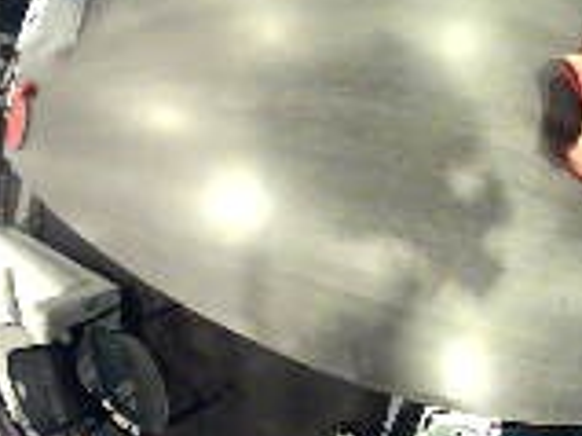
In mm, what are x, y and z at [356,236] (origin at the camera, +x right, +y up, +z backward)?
(66, -18, -272)

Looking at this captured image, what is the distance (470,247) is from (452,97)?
5.71 inches

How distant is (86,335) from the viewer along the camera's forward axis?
944mm

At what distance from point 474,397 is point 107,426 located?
1.560 m

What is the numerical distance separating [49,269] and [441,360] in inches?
72.43

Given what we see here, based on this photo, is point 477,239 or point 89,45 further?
point 89,45

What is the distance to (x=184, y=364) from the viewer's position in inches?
52.80

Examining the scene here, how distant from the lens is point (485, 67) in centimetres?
22.2

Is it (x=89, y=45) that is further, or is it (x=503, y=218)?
(x=89, y=45)

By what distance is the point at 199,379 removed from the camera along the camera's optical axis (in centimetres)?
131.4

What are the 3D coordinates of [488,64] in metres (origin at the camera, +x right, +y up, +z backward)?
(0.201, 0.154, -0.220)

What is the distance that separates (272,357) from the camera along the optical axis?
3.796ft

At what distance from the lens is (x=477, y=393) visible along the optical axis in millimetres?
230

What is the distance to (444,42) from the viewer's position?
0.765 feet

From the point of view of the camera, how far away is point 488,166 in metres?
0.228

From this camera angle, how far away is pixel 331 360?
0.932 ft

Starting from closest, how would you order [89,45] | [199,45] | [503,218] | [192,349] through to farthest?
1. [503,218]
2. [199,45]
3. [89,45]
4. [192,349]

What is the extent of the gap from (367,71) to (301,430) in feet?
4.826

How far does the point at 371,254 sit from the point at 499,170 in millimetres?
150

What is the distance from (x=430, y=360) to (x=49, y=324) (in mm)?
1339

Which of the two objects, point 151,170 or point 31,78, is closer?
point 151,170

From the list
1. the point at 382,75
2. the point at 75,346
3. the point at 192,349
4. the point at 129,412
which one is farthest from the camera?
the point at 192,349

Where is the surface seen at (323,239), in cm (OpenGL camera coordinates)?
(3.5, -2.3, -28.3)
